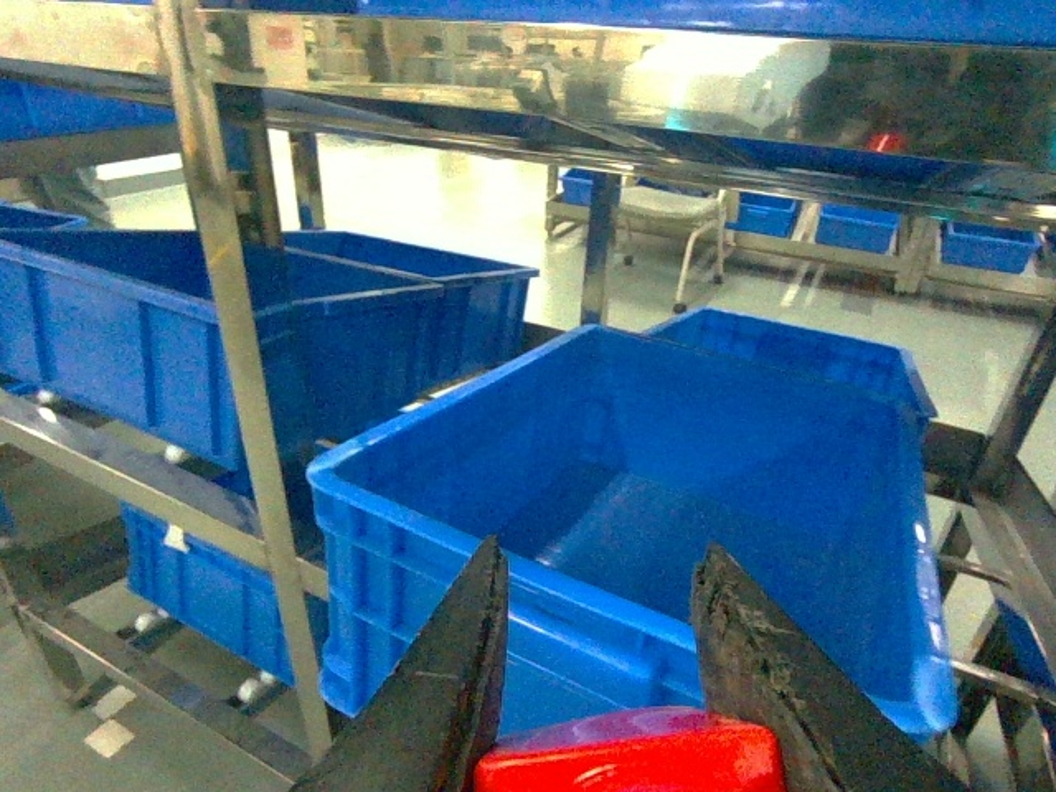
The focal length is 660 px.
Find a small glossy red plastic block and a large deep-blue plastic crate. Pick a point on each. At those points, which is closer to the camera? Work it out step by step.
Small glossy red plastic block: pixel (662, 749), depth ≈ 6.8 cm
Large deep-blue plastic crate: pixel (614, 452), depth ≈ 75.9 cm
Compare the depths: 6.8 < 75.9
Closer to the camera: small glossy red plastic block
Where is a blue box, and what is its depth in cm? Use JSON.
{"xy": [485, 292], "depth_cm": 108.9}
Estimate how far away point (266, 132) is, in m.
0.435
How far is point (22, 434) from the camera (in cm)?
74.1
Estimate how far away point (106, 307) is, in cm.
69.0
